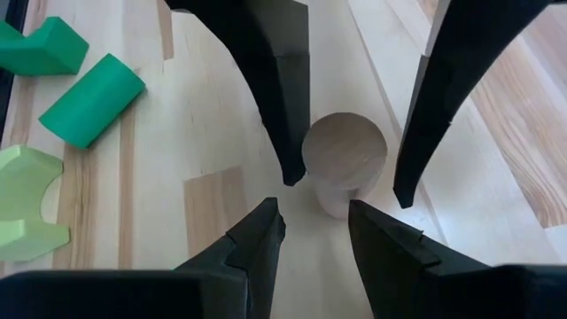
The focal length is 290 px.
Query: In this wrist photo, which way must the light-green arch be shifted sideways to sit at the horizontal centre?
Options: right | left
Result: right
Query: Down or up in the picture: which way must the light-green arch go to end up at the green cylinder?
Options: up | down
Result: up
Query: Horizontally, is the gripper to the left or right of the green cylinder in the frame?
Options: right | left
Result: right
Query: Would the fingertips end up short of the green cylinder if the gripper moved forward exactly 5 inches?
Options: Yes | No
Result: No
